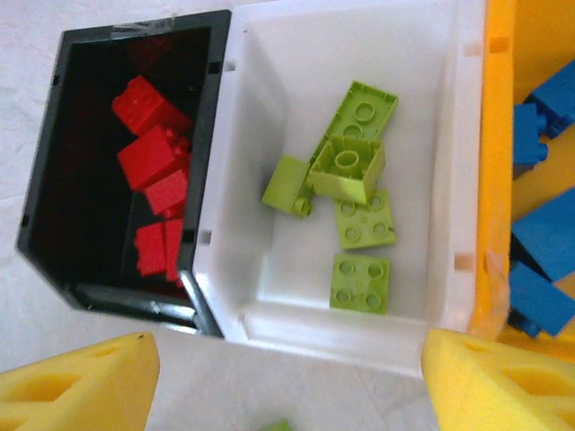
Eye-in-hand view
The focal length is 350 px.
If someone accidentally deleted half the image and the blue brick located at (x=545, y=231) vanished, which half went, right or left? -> right
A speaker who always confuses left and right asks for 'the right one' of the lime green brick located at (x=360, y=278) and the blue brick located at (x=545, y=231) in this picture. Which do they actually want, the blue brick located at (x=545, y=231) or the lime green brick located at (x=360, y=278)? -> the lime green brick
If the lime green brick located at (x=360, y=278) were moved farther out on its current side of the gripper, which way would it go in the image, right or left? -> right
